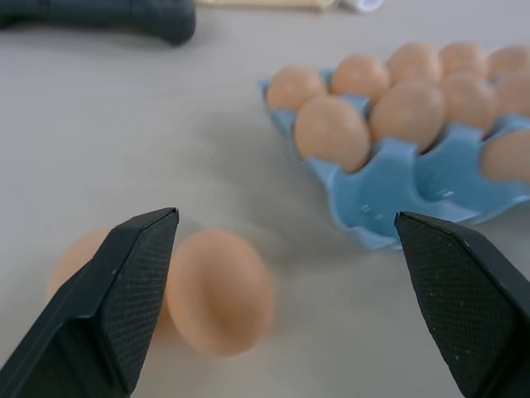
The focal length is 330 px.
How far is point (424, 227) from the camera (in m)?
0.087
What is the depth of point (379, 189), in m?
0.165
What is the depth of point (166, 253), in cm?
9.6
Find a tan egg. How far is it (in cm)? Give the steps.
Position in the image: (219, 290)
Endpoints: (211, 354), (231, 233)
Size in pixels = sqrt((231 - 211)^2 + (354 - 233)^2) = 123 px
Actual size ≈ 4.2 cm
Depth = focal length * actual size / size in pixels = 330 * 4.2 / 123 = 11.3 cm
